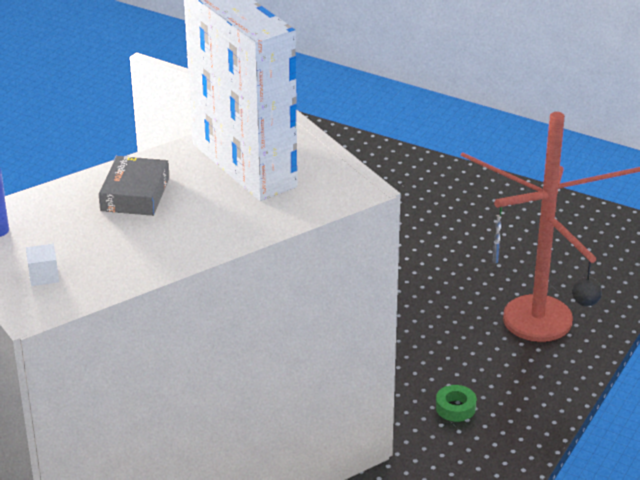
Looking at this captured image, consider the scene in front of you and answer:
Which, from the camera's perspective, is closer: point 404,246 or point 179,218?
point 179,218

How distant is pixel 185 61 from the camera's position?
15.938ft

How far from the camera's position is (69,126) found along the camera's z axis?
4.560 m

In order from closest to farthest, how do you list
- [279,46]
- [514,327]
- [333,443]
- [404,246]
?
[279,46], [333,443], [514,327], [404,246]

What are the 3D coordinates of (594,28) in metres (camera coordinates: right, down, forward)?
(0.734, -0.566, 4.326)

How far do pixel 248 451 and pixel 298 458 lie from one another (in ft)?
0.303

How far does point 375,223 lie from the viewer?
2.014m

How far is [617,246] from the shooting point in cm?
268.1

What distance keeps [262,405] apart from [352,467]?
0.757 ft

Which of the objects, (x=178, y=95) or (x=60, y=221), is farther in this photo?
(x=178, y=95)

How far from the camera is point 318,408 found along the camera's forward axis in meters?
2.131

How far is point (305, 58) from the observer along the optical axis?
487.0 centimetres

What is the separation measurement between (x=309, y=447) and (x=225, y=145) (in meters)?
0.429

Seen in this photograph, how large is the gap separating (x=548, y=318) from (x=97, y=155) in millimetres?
2189

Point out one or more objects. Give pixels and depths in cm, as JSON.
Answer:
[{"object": "cube", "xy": [42, 264], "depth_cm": 185.2}, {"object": "box", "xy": [134, 185], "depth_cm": 198.5}]

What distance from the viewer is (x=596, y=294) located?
90.97 inches

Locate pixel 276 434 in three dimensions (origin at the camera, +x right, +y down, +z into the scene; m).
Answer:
(-0.057, 0.254, 2.109)

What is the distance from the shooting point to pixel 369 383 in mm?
2164
